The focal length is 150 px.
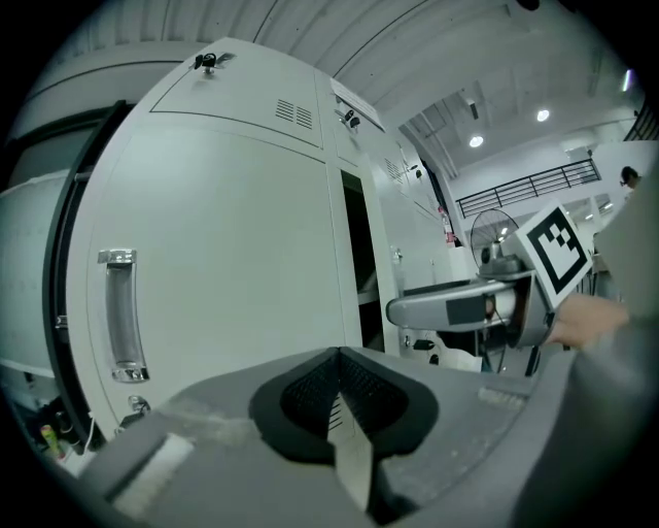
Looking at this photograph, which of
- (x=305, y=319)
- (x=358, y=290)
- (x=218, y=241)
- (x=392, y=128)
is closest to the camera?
(x=218, y=241)

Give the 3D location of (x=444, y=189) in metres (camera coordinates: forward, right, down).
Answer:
(4.262, 3.752, -2.639)

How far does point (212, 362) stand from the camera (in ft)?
0.314

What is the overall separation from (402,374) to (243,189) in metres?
0.195

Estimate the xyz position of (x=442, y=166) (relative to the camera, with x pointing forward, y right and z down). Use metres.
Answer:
(4.164, 3.778, -3.494)

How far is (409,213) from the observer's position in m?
0.360

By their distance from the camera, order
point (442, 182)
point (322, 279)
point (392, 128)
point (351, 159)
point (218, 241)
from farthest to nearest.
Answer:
point (442, 182) → point (392, 128) → point (351, 159) → point (322, 279) → point (218, 241)

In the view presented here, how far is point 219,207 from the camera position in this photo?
0.390 ft

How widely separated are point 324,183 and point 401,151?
47.0cm

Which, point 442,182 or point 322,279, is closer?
point 322,279

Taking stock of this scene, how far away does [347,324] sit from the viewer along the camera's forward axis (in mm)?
184

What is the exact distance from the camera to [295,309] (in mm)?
149

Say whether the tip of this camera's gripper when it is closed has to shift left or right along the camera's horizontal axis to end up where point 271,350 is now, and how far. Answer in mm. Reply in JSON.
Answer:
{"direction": "left", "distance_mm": 65}

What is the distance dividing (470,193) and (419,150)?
259.6cm

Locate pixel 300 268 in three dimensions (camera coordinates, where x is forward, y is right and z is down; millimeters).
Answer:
(160, -34, 1)

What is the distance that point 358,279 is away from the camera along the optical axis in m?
0.212

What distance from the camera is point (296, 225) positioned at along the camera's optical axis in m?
0.165

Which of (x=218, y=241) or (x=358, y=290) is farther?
(x=358, y=290)

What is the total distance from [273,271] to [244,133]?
0.175 m

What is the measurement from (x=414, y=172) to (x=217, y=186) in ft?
2.009

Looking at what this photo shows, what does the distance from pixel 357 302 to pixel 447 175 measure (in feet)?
22.733

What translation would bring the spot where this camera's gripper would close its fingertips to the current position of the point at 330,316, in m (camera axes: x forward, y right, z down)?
(0.062, -0.011, 0.002)

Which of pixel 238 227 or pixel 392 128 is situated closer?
pixel 238 227

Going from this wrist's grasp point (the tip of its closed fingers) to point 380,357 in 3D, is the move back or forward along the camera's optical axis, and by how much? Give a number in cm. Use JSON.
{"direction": "back", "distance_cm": 2.1}

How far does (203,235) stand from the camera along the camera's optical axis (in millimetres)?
108

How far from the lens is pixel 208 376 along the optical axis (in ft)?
0.297

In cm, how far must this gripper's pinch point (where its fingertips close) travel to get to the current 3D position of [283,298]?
6.9
